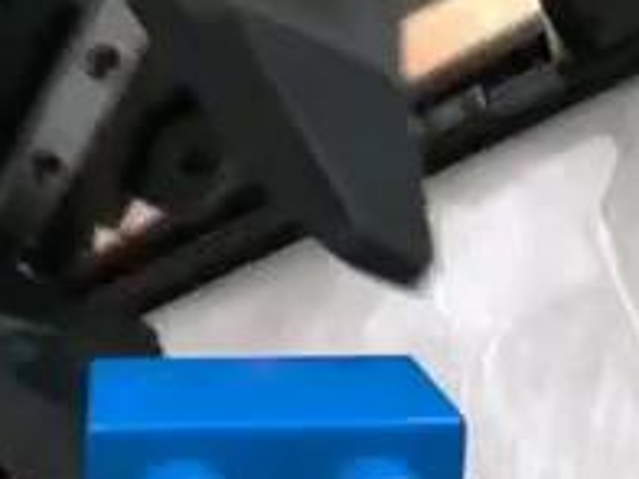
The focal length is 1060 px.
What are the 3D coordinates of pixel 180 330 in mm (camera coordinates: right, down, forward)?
(-76, 50, 571)

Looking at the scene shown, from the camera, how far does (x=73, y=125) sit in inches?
6.87

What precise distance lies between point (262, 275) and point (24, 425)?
0.427 meters

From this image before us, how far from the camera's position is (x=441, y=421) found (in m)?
0.090

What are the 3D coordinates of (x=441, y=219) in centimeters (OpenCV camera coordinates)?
(5.4, -0.8, 51.1)

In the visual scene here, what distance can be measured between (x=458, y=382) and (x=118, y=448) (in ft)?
1.132

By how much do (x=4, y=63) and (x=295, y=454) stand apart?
4.18 inches

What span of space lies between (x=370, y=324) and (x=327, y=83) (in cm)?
35.9

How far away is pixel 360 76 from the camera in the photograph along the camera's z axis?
0.133m

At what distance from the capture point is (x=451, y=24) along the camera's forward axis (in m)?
0.588

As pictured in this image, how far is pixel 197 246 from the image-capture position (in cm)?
58.4

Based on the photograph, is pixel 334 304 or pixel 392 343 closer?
pixel 392 343

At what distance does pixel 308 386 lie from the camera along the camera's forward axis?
96 mm

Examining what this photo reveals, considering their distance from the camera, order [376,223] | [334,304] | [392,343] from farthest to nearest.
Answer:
[334,304] → [392,343] → [376,223]

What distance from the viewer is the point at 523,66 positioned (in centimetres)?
53.7

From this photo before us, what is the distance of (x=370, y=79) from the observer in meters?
0.134

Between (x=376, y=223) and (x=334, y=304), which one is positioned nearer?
(x=376, y=223)

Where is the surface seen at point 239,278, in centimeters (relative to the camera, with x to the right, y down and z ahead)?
(-4.5, 2.2, 57.6)

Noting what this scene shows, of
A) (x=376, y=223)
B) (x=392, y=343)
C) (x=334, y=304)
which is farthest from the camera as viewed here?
(x=334, y=304)

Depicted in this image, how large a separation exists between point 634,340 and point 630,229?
0.202ft

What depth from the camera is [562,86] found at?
516mm

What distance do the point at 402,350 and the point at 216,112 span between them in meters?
0.340
